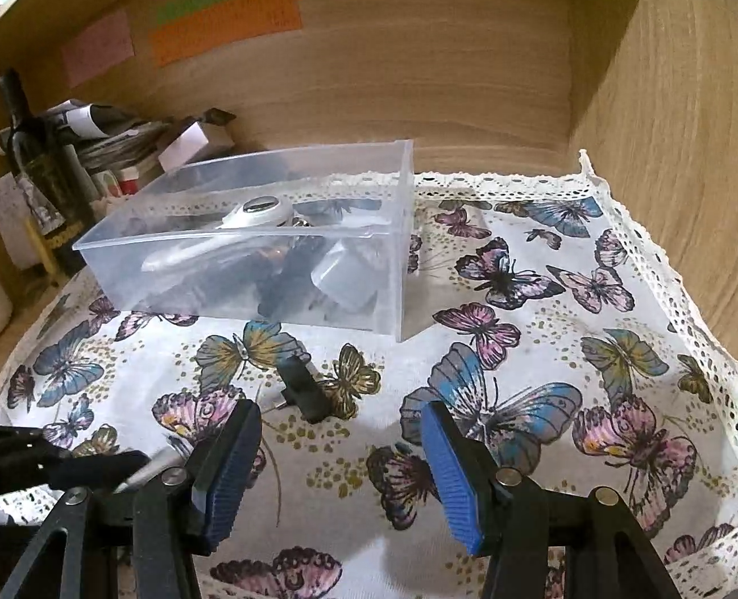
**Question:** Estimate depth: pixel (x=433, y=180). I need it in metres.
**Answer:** ~0.357 metres

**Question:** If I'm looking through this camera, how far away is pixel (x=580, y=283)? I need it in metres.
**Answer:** ~0.240 metres

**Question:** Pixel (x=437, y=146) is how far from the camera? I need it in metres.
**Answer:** ~0.404 metres

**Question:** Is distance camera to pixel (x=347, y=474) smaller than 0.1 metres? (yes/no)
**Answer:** no

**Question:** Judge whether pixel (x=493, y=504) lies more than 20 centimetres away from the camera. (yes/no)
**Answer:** no

